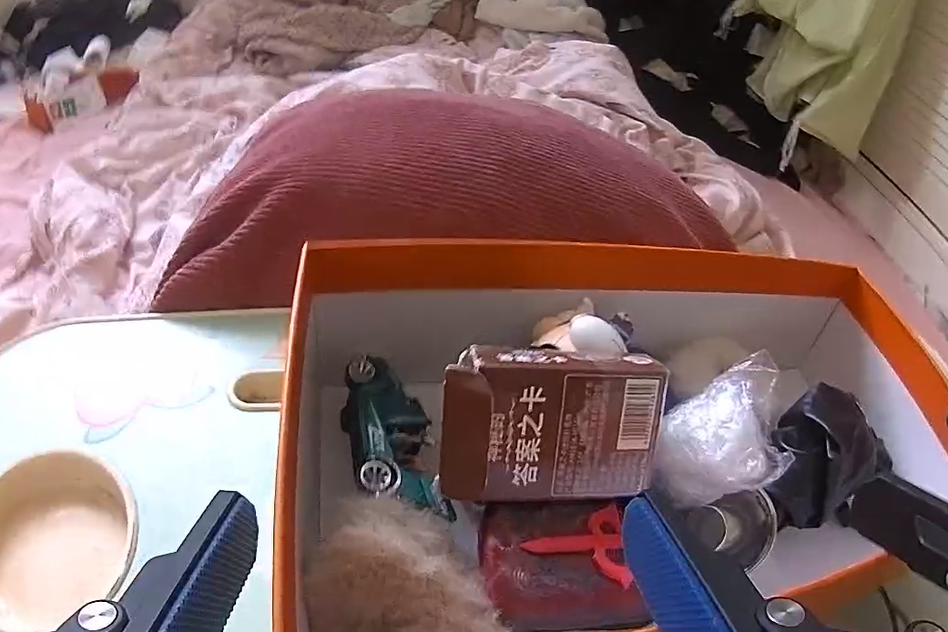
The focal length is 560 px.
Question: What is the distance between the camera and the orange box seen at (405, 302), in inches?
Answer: 7.4

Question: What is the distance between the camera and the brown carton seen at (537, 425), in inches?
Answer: 5.8

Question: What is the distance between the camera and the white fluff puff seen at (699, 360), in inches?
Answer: 8.1

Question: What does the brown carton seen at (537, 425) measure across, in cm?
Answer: 4.2

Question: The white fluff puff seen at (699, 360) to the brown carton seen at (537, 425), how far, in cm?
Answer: 9.8

